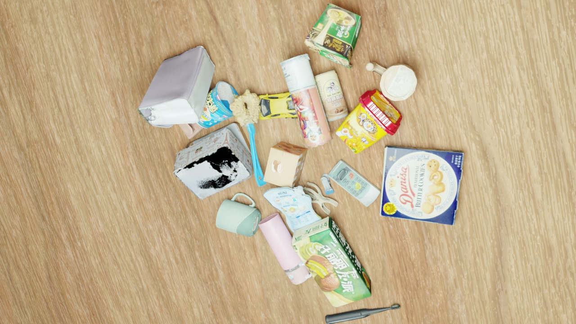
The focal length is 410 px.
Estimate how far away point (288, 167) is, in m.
1.032
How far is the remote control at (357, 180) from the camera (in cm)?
107.0
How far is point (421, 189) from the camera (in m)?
0.990
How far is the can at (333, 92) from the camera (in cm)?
101.6
